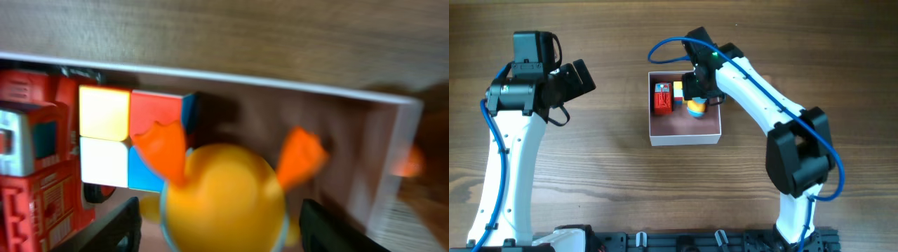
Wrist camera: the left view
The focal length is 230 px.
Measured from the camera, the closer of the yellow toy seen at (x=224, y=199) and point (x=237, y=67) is the yellow toy seen at (x=224, y=199).
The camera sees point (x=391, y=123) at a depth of 151 mm.
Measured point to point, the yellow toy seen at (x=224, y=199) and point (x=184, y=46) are 100 mm apart.
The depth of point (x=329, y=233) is 70 mm.
